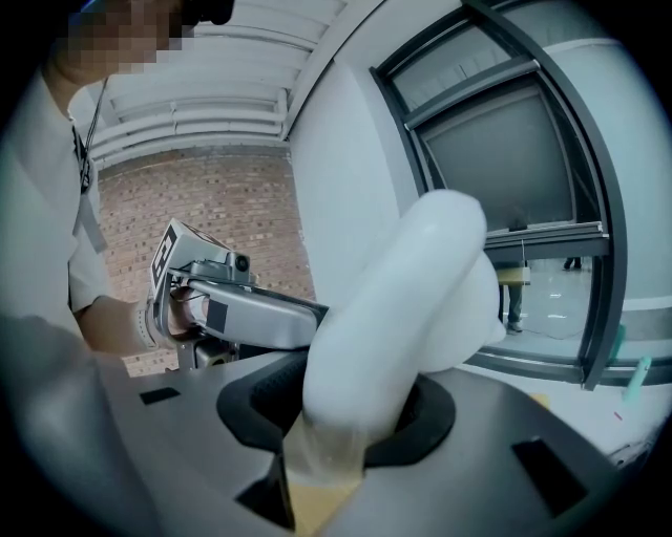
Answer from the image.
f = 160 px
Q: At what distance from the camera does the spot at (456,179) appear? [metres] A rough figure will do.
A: 0.78 m.
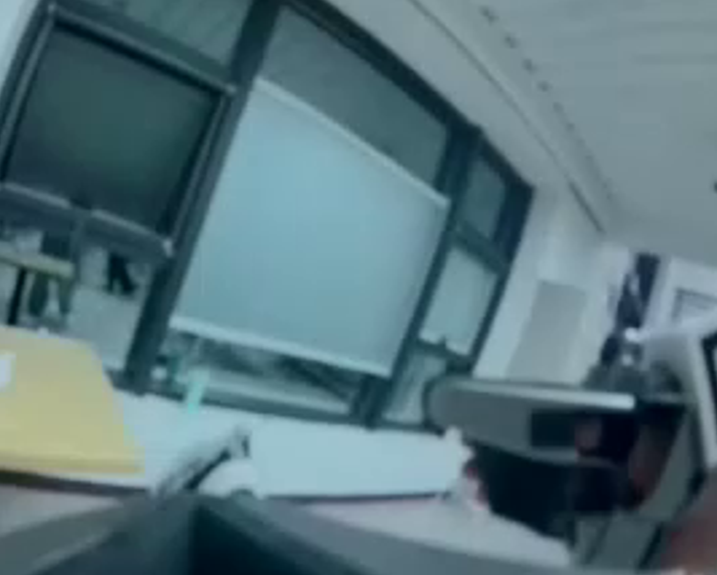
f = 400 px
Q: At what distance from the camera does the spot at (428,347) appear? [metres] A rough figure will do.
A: 3.12 m.
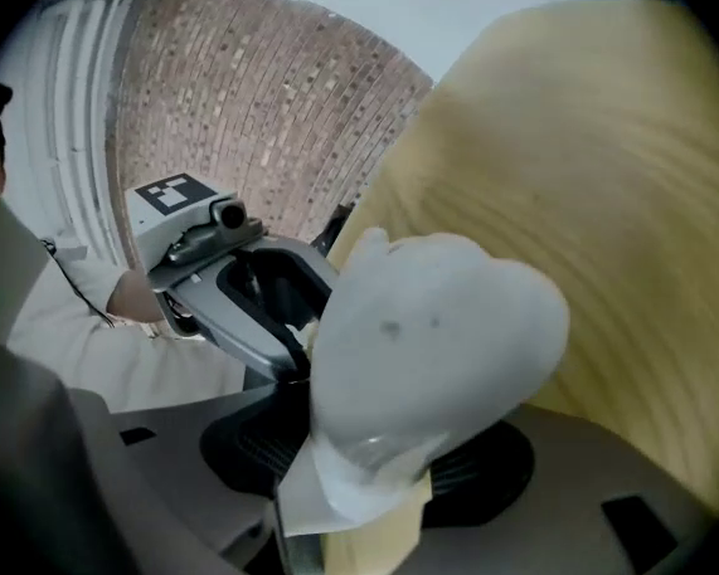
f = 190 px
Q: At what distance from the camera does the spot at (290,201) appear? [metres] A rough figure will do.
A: 1.36 m.
